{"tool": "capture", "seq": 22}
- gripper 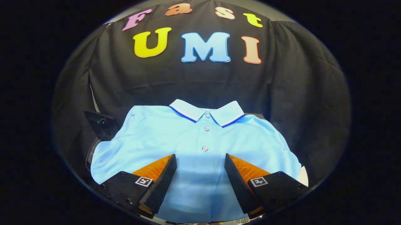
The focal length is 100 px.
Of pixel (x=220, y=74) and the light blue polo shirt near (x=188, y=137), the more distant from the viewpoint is pixel (x=220, y=74).
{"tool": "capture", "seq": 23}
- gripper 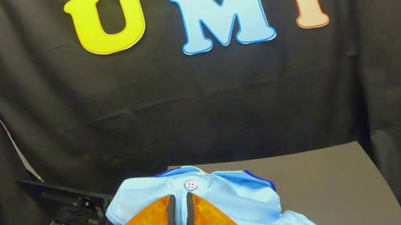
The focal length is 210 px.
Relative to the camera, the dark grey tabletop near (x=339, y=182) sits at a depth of 35 cm.
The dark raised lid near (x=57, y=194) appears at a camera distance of 35 cm.
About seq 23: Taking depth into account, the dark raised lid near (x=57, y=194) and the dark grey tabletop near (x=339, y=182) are 60 cm apart.
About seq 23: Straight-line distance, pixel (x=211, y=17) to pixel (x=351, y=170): 70 cm.
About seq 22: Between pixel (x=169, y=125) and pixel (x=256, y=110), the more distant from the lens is pixel (x=256, y=110).
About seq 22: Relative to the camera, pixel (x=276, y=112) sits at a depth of 69 cm.
